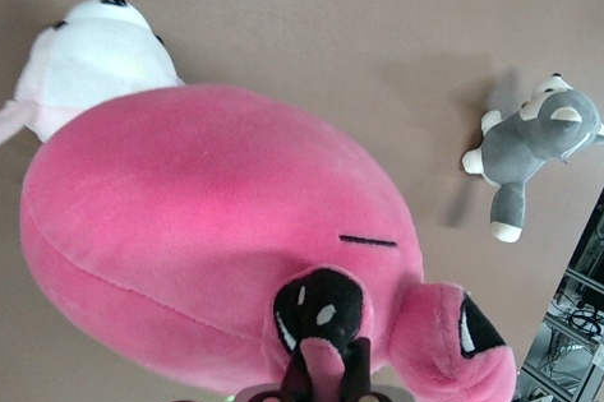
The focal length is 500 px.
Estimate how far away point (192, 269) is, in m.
0.166
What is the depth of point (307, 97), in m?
0.584
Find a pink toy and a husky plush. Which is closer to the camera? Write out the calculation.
Pink toy: at (207, 227), depth ≈ 16.9 cm
Husky plush: at (558, 123), depth ≈ 67.6 cm
Depths: 16.9 < 67.6
Answer: pink toy
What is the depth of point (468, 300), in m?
0.183
